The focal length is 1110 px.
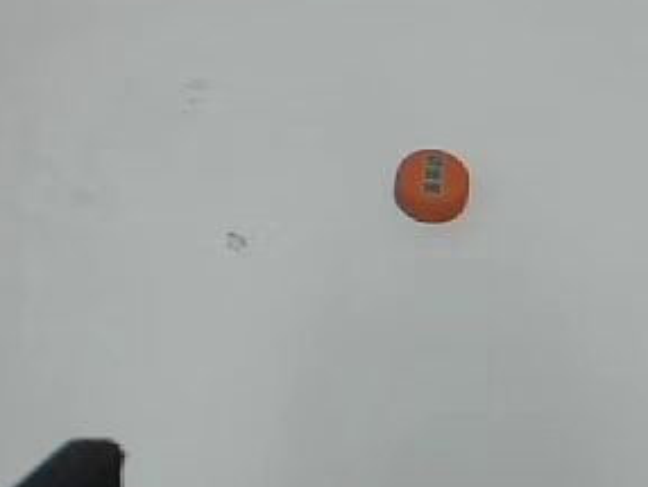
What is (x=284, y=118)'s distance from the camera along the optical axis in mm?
464

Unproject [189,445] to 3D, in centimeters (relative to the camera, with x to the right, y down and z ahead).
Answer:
(-4.4, 6.6, 36.9)

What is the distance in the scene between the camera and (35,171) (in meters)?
0.438

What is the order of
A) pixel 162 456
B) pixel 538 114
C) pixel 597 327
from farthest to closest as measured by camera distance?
1. pixel 538 114
2. pixel 597 327
3. pixel 162 456

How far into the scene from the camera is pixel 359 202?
437mm

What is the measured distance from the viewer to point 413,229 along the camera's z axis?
431 mm

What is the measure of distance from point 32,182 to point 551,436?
21.6cm

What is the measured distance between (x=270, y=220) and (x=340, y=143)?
0.050 metres

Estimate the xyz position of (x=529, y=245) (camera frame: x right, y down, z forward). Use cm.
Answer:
(8.0, 0.1, 42.9)

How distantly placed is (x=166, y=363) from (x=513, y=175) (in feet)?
0.530

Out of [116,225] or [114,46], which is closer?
[116,225]

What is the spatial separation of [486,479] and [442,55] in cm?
20.6

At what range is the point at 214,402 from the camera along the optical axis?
0.379 meters

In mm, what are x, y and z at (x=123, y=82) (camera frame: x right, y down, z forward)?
(-82, -66, 471)

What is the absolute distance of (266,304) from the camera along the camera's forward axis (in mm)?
405

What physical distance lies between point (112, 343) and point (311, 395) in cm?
7.2

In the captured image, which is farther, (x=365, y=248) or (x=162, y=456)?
(x=365, y=248)

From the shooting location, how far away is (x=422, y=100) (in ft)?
1.559

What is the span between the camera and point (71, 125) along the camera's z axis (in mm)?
455

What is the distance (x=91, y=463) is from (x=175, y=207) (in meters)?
0.325

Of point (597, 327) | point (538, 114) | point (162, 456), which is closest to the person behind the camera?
point (162, 456)

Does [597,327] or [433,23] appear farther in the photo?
[433,23]

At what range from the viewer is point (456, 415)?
0.380 meters
